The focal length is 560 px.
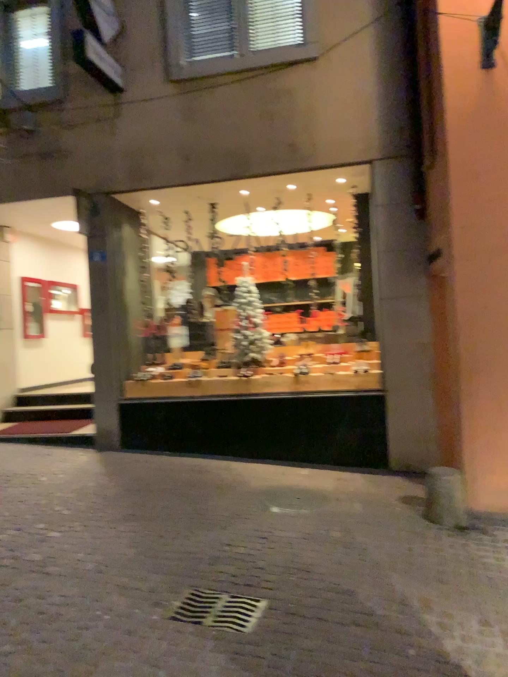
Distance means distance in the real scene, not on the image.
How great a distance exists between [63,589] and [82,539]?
0.74 meters

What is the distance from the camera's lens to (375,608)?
3152 mm

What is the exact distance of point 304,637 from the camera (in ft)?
9.27

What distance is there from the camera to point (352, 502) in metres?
4.91

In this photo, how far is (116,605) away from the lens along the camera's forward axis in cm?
311

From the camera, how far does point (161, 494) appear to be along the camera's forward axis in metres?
4.98

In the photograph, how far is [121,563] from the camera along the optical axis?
3.63 meters

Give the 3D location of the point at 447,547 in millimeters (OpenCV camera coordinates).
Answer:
(1397, 1556, 4043)

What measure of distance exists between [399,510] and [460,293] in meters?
1.93

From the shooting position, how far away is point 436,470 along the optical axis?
15.5ft

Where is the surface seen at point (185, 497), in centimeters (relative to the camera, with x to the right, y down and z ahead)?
(-59, 146, 493)

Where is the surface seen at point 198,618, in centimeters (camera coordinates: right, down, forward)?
(-29, 153, 299)

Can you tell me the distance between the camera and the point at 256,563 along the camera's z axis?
368 cm

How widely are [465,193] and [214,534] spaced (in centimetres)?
347

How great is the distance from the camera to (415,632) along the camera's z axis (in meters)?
2.93
